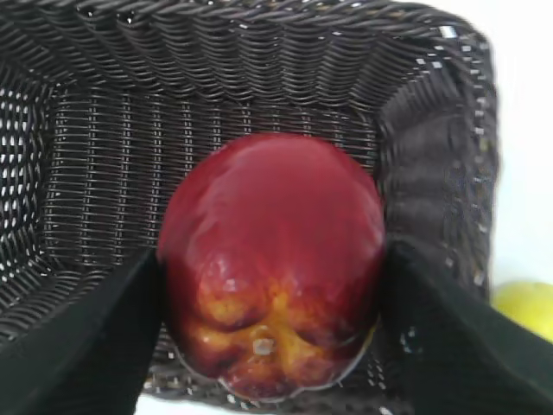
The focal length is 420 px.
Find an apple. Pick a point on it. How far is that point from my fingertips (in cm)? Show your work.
Where the fingertips would meet: pixel (274, 280), depth ≈ 12.1 cm
Apple: pixel (272, 260), depth ≈ 9.4 cm
Ahead = object depth − fingertip depth = 9.4 − 12.1 = -2.7 cm
Right of the fingertips ≈ 0.0 cm
Down from the fingertips ≈ -1.0 cm
Straight-line distance = √(ahead² + right² + down²) = √((-2.7)² + 0.0² + (-1.0)²) = 2.9 cm
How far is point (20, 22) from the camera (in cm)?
22.8
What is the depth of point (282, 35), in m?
0.211
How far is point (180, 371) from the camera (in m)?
0.200
